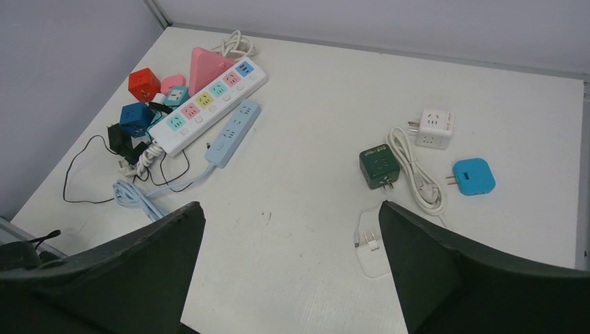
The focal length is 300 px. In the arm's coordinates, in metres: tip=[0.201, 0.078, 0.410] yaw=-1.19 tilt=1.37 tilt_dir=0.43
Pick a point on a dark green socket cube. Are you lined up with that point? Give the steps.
Dark green socket cube: at (380, 166)
Going straight down, the gripper lands at: (345, 291)
Gap right in the image ~ 0.078 m
Gap up in the image ~ 0.196 m
Image right, in the arm's axes = (cos(yaw), sin(yaw)) = (cos(-1.19), sin(-1.19)) = (0.372, -0.928)
Image up, in the arm's axes = (-sin(yaw), cos(yaw)) = (0.928, 0.372)
Move = gap right * image right + gap up * image up = 0.078 * (0.372, -0.928) + 0.196 * (0.928, 0.372) = (0.211, 0.001) m
New position = tip + move = (0.201, 0.078) + (0.211, 0.001) = (0.412, 0.079) m
Length of the move = sqrt(0.211**2 + 0.001**2) = 0.211 m
Lined up (within 0.02 m)? 0.211 >= 0.02, so no
